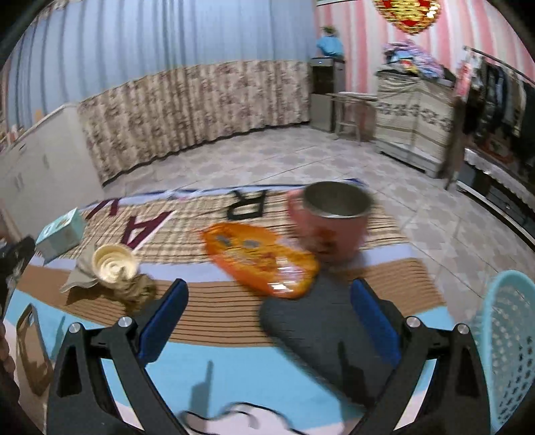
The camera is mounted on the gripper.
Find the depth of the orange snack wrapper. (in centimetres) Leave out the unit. 20.7
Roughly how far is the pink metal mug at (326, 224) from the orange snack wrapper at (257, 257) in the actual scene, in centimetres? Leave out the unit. 7.7
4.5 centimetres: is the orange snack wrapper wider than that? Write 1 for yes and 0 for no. 1
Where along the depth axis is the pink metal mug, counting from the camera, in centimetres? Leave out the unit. 17.6
